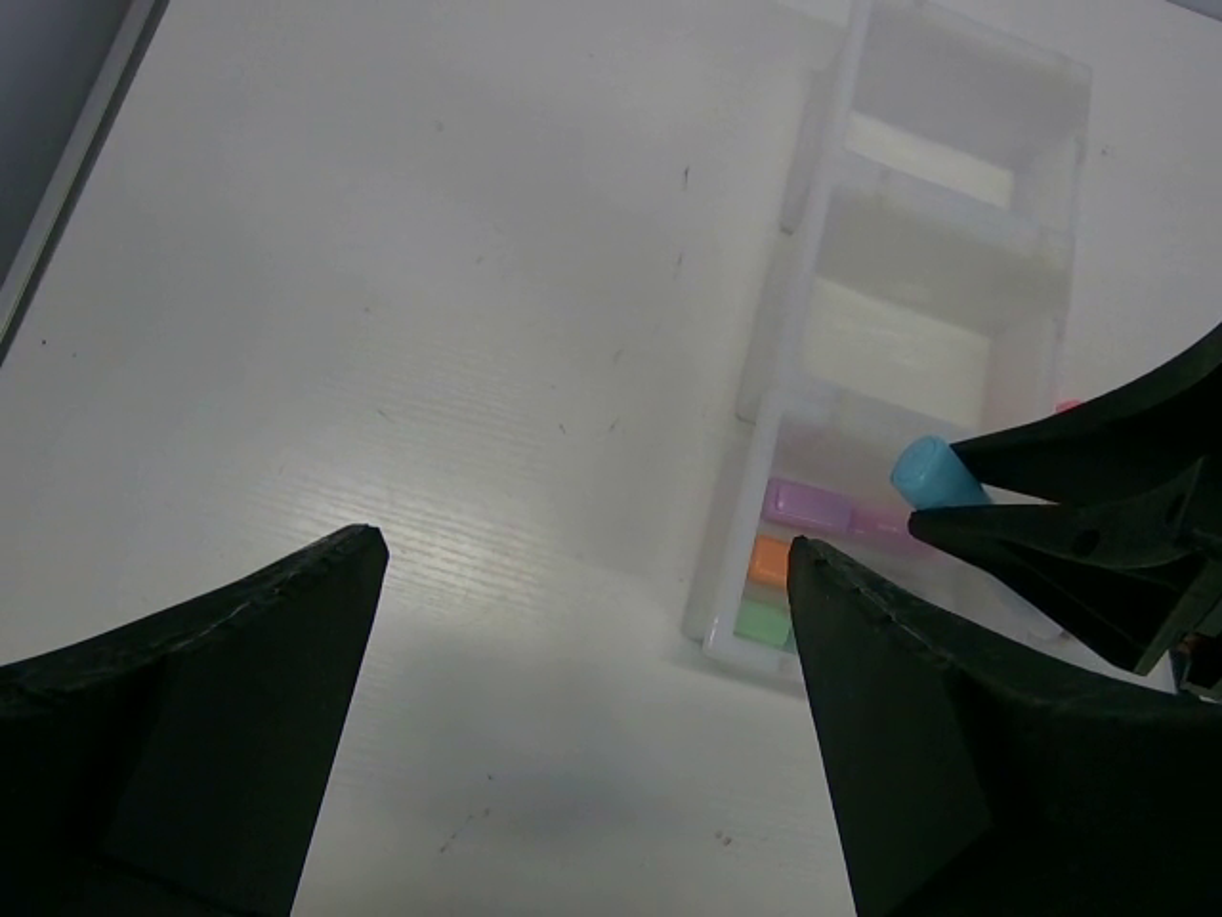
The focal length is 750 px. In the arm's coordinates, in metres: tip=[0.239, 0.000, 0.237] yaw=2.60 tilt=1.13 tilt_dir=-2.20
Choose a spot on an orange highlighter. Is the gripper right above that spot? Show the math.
Orange highlighter: pixel (770, 554)
Going straight down, the gripper lands at: (509, 608)
Error right in the picture ≈ 0.127 m
Error up in the picture ≈ 0.029 m
Picture right, in the arm's axes = (cos(yaw), sin(yaw)) = (cos(2.60), sin(2.60)) = (-0.857, 0.516)
Picture up, in the arm's axes = (-sin(yaw), cos(yaw)) = (-0.516, -0.857)
Move = error right × picture right + error up × picture up = 0.127 × (-0.857, 0.516) + 0.029 × (-0.516, -0.857) = (-0.124, 0.041) m
New position = tip + move = (0.239, 0.000) + (-0.124, 0.041) = (0.115, 0.041) m
Length of the move = √((-0.124)² + 0.041²) = 0.131 m
Lined up (within 0.02 m)? 0.131 ≥ 0.02, so no
